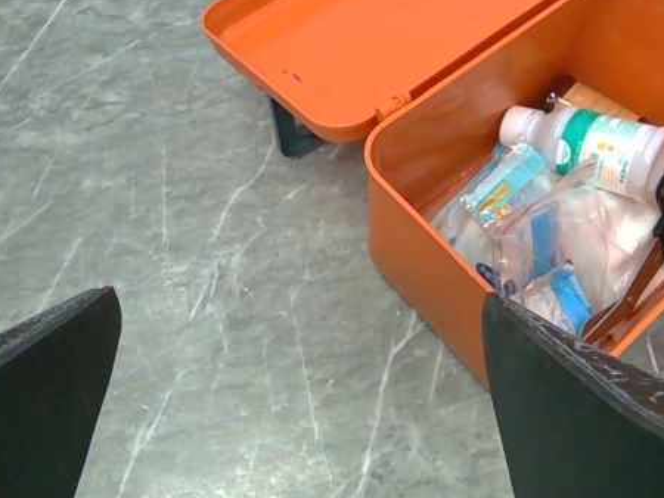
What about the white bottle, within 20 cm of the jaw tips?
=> No
